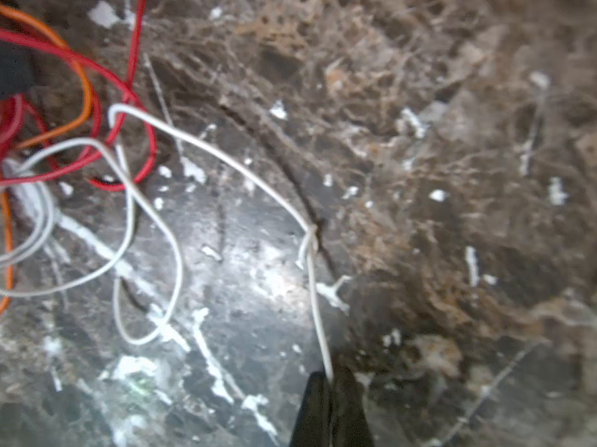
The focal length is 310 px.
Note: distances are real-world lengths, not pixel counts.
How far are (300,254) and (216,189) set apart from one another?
3.3 cm

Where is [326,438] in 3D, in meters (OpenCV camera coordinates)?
(0.007, 0.045, 0.071)

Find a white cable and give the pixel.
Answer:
(317, 317)

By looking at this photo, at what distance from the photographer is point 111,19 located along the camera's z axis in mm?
105

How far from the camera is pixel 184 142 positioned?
0.340 ft

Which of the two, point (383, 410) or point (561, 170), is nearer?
point (561, 170)

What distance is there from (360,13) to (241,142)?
1.92 inches

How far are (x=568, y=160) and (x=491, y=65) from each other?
30 millimetres

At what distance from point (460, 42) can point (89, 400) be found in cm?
17.4

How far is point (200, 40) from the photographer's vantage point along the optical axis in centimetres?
9.7

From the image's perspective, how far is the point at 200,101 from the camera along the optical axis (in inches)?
3.93

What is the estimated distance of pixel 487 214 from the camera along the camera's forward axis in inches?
3.08

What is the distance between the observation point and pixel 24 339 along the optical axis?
13.9 centimetres

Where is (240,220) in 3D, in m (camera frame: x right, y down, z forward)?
(-0.018, -0.001, 0.101)

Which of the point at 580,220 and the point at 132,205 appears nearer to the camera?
the point at 580,220

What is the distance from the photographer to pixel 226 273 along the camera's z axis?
10.6 centimetres

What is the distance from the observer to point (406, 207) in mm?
85

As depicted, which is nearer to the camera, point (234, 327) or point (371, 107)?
point (371, 107)
